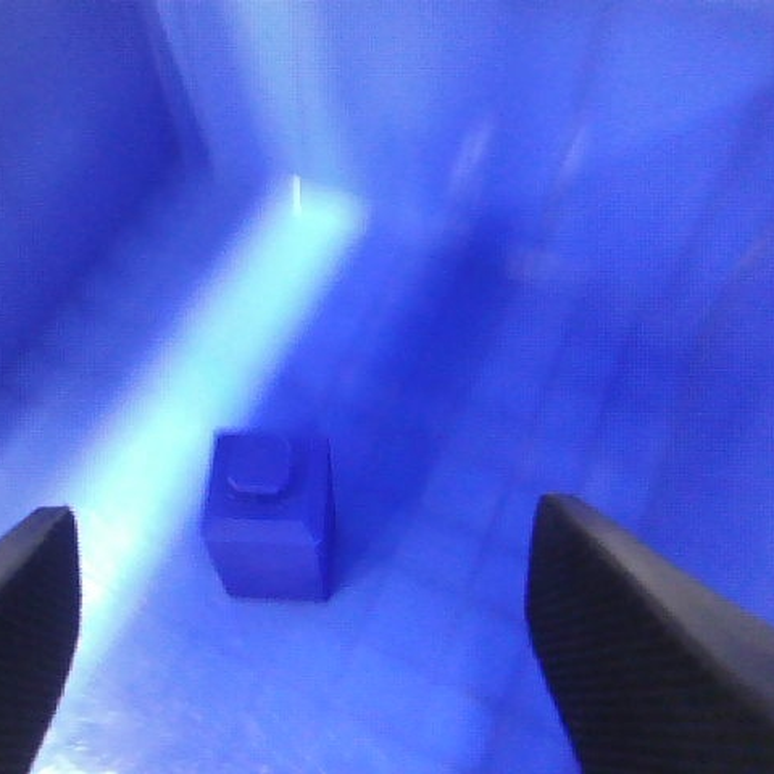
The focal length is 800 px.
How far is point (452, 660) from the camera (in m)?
0.330
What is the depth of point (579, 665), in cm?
10.2
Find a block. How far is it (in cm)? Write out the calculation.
Position in the image: (266, 520)
Endpoints: (203, 516), (332, 516)
Size in pixels = 332 - 203 = 129 px
Actual size ≈ 5.0 cm
Depth = focal length · actual size / size in pixels = 800 · 5.0 / 129 = 31.0 cm
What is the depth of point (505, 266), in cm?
43.8
